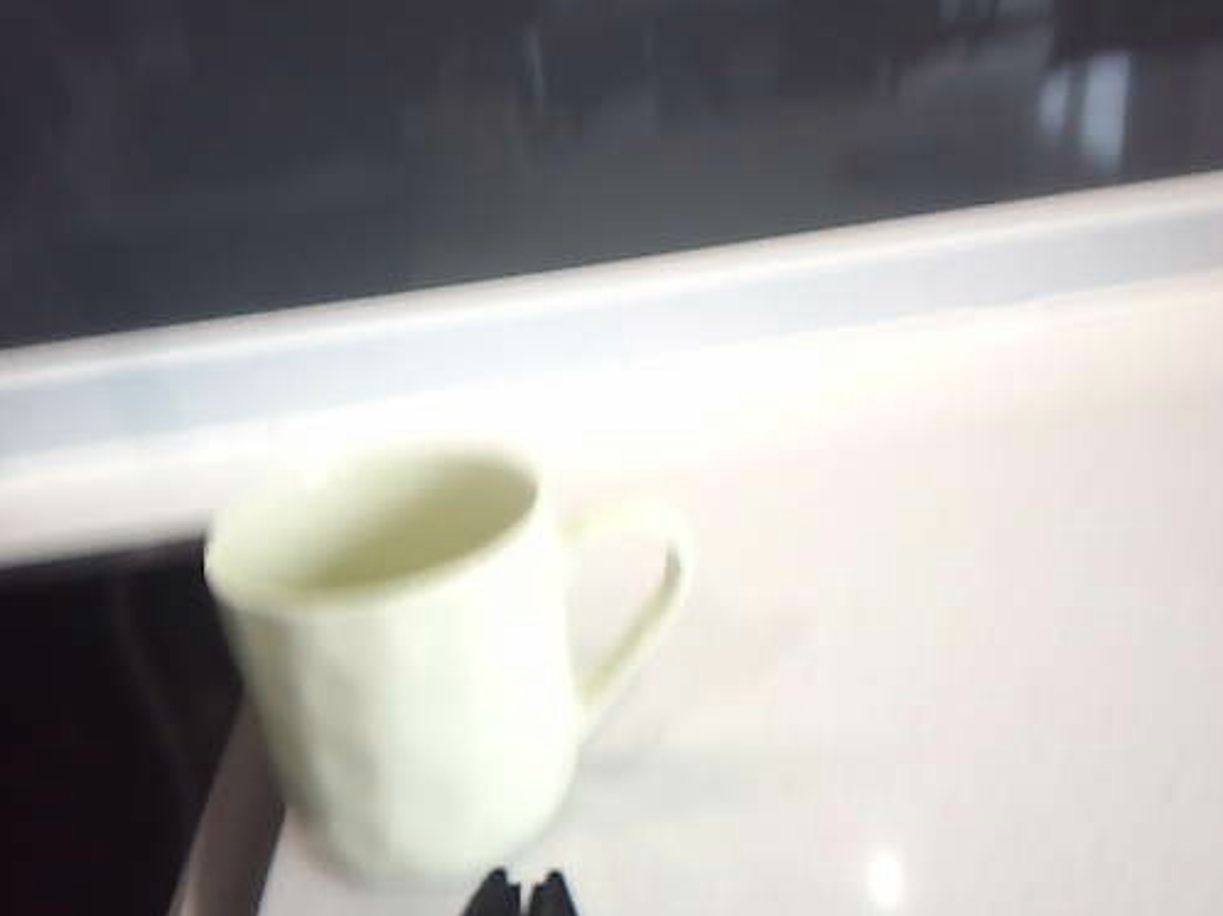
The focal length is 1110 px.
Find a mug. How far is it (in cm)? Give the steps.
Position in the image: (352, 556)
Opposite edges: (261, 717), (689, 564)
Size in the image = sqrt((689 - 261)**2 + (717 - 564)**2) = 455 px
True size ~ 12.1 cm
Depth = focal length * true size / size in the image = 1110 * 12.1 / 455 = 29.5 cm
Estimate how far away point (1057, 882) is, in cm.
27.6
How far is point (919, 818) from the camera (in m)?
0.300
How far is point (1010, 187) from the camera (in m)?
0.622
